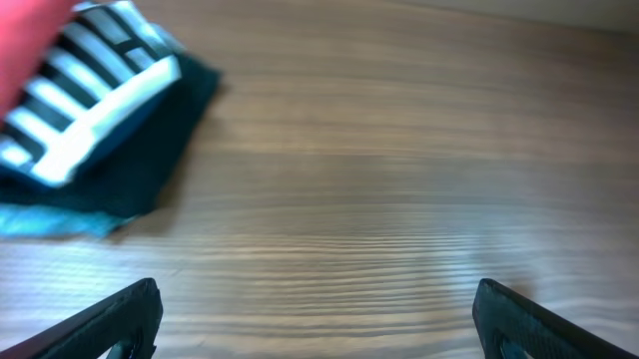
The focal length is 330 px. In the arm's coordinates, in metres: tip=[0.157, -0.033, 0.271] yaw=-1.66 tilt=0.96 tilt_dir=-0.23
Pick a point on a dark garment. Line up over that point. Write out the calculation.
Dark garment: at (118, 185)
Where the gripper would land: (267, 335)
Gap right in the image: about -0.163 m
Gap up in the image: about 0.131 m
Image right, in the arm's axes = (cos(yaw), sin(yaw)) = (cos(-1.66), sin(-1.66)) = (-0.089, -0.996)
Image up, in the arm's axes = (-sin(yaw), cos(yaw)) = (0.996, -0.089)
Move = gap right * image right + gap up * image up = -0.163 * (-0.089, -0.996) + 0.131 * (0.996, -0.089) = (0.145, 0.151) m
New position = tip + move = (0.157, -0.033) + (0.145, 0.151) = (0.302, 0.118) m
Distance to move = sqrt(0.145^2 + 0.151^2) = 0.209 m
Already lined up (within 0.02 m)? 0.209 >= 0.02, so no
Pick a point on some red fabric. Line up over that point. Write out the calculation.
Red fabric: at (34, 19)
Where the gripper would land: (267, 335)
Gap right in the image: about -0.202 m
Gap up in the image: about 0.208 m
Image right, in the arm's axes = (cos(yaw), sin(yaw)) = (cos(-1.66), sin(-1.66)) = (-0.089, -0.996)
Image up, in the arm's axes = (-sin(yaw), cos(yaw)) = (0.996, -0.089)
Move = gap right * image right + gap up * image up = -0.202 * (-0.089, -0.996) + 0.208 * (0.996, -0.089) = (0.225, 0.183) m
New position = tip + move = (0.157, -0.033) + (0.225, 0.183) = (0.382, 0.150) m
Distance to move = sqrt(0.225^2 + 0.183^2) = 0.290 m
Already lined up (within 0.02 m)? 0.290 >= 0.02, so no
